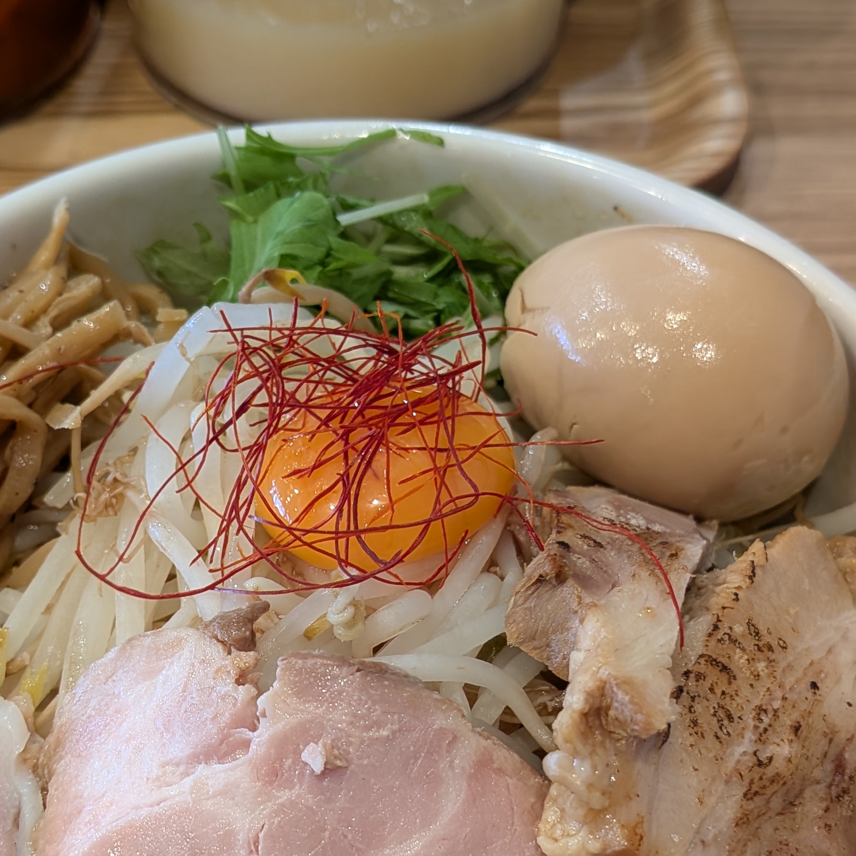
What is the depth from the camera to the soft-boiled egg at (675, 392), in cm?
21.7
